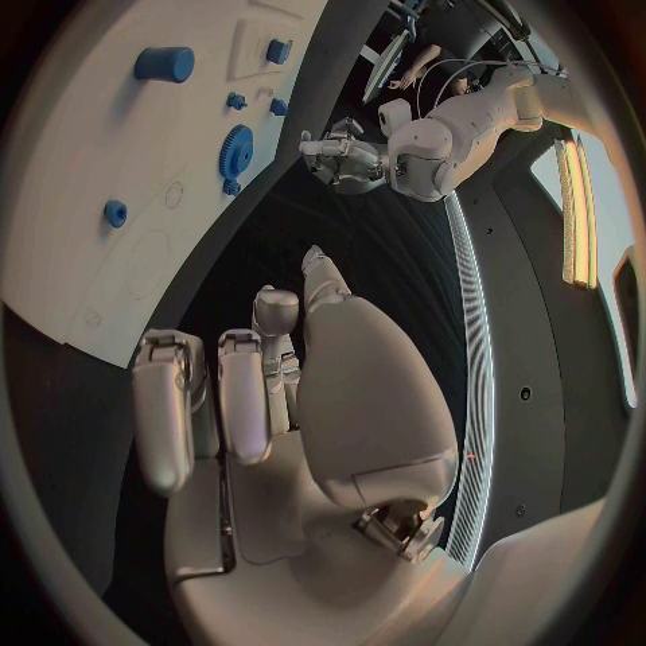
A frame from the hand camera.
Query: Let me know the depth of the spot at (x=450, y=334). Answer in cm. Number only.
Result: 110.5
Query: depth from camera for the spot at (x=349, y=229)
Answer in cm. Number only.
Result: 85.9
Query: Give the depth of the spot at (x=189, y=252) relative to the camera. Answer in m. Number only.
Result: 0.201
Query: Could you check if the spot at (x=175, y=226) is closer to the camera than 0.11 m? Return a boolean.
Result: False
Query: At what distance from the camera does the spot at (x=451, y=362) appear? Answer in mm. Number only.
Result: 1032
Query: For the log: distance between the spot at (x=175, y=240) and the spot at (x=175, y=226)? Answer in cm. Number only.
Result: 1.5
